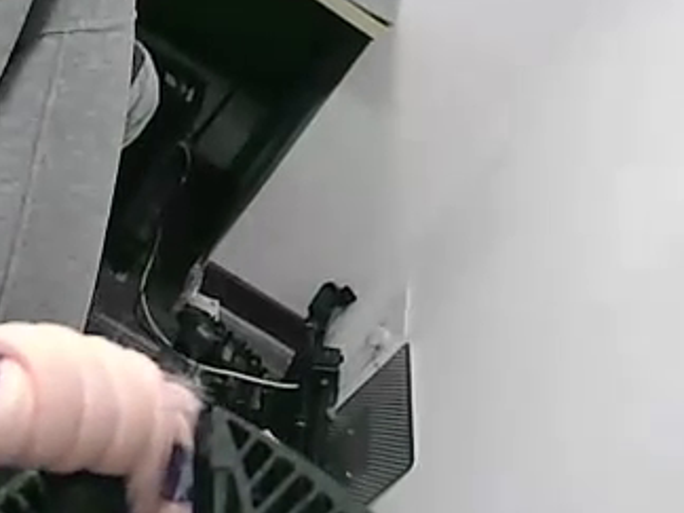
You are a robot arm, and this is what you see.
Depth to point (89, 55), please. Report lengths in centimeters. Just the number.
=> 54
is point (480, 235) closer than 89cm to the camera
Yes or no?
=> no
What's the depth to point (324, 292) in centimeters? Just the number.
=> 165
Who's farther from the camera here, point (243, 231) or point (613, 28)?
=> point (243, 231)
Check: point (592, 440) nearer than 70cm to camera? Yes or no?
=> no
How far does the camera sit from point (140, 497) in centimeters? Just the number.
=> 12
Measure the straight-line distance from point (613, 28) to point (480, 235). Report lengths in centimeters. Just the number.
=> 31
